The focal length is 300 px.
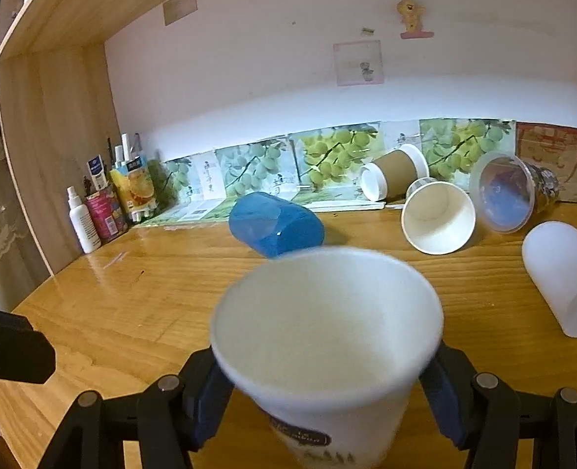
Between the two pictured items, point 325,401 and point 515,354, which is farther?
point 515,354

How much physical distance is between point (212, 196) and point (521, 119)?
22.83 inches

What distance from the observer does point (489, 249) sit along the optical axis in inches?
10.01

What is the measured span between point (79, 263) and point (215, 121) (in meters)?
0.377

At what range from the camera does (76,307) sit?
1.092 ft

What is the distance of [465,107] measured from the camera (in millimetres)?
365

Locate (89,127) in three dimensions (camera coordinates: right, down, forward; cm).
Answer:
(-44.6, -23.2, 53.4)

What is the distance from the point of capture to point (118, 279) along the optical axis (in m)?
0.378

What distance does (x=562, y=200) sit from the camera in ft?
0.960

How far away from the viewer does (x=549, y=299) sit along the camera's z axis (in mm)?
148

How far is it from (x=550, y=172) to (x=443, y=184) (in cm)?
18.4

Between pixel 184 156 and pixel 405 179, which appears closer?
pixel 405 179

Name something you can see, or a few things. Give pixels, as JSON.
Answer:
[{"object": "white paper cup", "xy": [329, 338]}]

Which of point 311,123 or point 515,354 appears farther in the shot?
point 311,123

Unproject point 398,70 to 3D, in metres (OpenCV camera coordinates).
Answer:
(0.154, -0.246, 0.380)

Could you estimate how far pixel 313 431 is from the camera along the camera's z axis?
0.075 m

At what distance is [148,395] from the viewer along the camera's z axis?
7.0cm

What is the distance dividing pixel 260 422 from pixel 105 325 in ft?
0.743
